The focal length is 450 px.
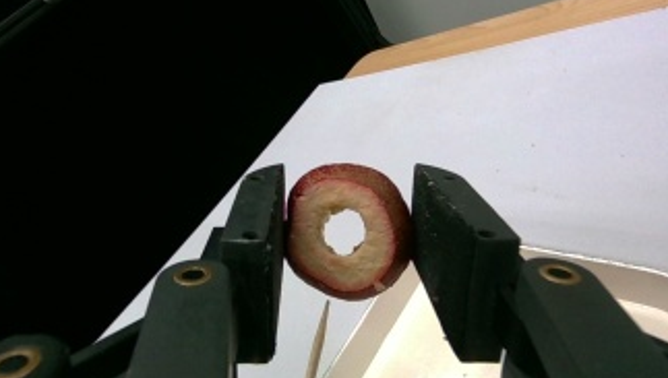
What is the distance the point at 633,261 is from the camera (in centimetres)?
21.1

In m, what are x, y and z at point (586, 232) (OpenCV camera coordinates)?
(0.128, 0.022, 0.235)

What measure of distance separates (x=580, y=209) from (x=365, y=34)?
4.283 ft

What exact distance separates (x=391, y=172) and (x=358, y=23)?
46.13 inches

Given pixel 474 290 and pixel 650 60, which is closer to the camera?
pixel 474 290

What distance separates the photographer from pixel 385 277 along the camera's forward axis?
9.3cm

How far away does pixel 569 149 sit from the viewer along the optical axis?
11.00 inches

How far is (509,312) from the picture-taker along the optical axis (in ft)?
0.23

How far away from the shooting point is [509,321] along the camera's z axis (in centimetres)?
7.1

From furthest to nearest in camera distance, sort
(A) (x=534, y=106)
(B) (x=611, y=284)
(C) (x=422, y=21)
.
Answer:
(C) (x=422, y=21) > (A) (x=534, y=106) > (B) (x=611, y=284)

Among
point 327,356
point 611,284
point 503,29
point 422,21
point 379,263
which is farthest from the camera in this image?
point 422,21

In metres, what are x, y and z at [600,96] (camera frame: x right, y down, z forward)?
(0.172, -0.060, 0.296)

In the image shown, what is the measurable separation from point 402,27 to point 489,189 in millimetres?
1521

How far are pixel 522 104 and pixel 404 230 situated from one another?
28.1 cm

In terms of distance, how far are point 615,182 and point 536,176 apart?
44 mm

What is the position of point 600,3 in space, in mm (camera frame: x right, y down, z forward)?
(233, -163, 397)

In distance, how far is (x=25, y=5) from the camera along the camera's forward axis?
0.98 metres

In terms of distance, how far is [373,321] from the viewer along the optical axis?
0.26 metres

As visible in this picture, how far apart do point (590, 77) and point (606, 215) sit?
127 mm

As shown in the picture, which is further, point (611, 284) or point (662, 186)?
point (662, 186)

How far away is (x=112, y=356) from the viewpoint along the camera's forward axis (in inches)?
2.51

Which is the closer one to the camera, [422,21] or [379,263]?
[379,263]

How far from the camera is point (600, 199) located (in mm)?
243
